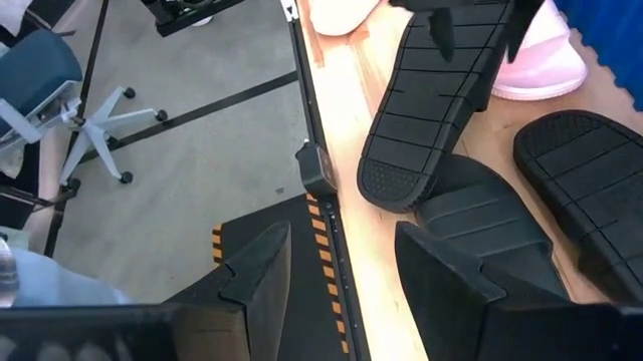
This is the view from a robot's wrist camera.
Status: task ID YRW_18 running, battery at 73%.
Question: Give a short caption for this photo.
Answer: Gripper above a wooden table with footwear

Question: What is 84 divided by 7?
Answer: 84 divided by 7 is 12.

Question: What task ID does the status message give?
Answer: The task ID is YRW_18.

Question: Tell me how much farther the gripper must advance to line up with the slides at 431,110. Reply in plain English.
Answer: Something like 222 mm.

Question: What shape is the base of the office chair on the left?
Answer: The chair's base is star-shaped, with legs spreading out from the centre to wheels.

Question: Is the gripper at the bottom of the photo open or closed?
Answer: It is open.

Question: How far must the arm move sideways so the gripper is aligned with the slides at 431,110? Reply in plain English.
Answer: Best guess: 95 mm to the right.

